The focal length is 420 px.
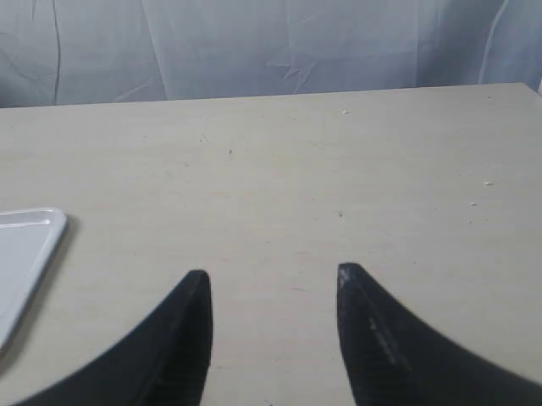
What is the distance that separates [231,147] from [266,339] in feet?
0.94

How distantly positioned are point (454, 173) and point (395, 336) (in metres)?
0.41

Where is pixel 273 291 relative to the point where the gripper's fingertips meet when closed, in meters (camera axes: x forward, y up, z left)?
(0.209, -0.050, -0.002)

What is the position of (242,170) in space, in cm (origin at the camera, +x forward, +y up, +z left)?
(48.3, 1.8, 3.1)

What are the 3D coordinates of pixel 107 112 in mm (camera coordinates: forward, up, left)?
(646, 112, 249)

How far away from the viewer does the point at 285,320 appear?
30.6 cm

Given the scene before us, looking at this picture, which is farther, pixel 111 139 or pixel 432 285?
pixel 111 139

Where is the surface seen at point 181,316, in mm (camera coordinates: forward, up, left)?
(89, -28, 19)

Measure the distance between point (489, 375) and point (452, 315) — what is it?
0.875ft

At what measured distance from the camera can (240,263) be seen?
0.36 meters

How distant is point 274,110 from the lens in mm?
616

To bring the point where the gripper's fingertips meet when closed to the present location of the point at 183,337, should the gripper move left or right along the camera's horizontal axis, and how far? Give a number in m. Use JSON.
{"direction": "left", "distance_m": 0.019}

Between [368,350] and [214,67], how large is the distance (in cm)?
76.8

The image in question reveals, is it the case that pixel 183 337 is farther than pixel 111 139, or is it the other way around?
pixel 111 139

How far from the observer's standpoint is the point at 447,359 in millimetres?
69

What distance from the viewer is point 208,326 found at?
10.9cm

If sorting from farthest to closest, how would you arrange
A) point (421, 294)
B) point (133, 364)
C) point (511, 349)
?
1. point (421, 294)
2. point (511, 349)
3. point (133, 364)

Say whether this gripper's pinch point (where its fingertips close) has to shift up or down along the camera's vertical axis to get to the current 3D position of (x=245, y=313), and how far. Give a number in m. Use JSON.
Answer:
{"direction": "down", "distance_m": 0.062}

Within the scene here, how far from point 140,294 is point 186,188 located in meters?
0.15

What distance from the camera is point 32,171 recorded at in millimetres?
512

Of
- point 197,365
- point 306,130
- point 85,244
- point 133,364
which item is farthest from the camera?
point 306,130

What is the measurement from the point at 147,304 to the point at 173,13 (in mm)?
588

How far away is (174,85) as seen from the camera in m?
0.83

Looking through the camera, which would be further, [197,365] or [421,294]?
[421,294]

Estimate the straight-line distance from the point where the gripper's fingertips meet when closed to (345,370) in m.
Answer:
0.18

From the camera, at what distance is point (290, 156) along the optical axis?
1.649 feet

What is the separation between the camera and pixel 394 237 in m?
0.37
